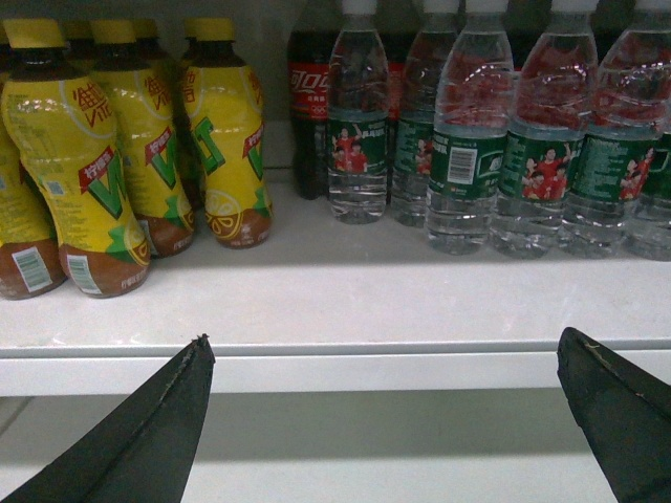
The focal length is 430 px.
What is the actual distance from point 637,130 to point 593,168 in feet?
0.135

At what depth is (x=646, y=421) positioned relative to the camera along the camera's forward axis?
0.248ft

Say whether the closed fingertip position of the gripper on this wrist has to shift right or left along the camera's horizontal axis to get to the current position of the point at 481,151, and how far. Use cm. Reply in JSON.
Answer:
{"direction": "right", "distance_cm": 10.6}

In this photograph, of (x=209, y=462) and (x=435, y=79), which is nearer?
(x=435, y=79)

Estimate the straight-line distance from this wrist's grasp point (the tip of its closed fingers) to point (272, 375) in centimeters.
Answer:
21.9

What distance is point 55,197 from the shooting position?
0.996 feet

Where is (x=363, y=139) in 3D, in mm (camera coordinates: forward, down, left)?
(419, -123, -17)

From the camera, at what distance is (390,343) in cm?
30.6

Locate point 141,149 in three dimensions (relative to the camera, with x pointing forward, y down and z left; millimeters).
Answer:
(351, -96, 172)

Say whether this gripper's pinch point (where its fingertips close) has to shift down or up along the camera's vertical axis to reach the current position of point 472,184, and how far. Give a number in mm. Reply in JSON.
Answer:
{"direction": "up", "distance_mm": 92}

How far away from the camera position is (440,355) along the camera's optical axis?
0.301 m

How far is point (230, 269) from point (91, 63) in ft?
0.663

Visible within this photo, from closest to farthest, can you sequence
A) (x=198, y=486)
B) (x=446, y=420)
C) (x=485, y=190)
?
(x=485, y=190), (x=198, y=486), (x=446, y=420)

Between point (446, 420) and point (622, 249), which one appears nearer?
point (622, 249)

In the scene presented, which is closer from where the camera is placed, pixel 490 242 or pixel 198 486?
pixel 490 242

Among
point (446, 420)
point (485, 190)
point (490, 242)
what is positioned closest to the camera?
point (485, 190)

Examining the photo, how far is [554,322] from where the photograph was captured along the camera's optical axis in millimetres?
323

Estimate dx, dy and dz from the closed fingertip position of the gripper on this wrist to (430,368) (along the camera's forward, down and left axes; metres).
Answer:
(0.204, 0.054, -0.052)

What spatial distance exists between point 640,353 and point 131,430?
13.47 inches

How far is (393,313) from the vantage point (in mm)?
335

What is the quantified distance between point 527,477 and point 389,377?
11.42 inches

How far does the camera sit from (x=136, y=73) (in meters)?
0.332

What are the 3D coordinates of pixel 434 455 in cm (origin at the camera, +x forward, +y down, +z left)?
(49.6, 22.8, -10.5)

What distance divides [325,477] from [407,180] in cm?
34.4

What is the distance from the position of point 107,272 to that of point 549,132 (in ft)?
1.232

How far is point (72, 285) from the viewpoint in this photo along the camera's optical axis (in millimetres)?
368

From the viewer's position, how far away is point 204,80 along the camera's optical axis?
13.30 inches
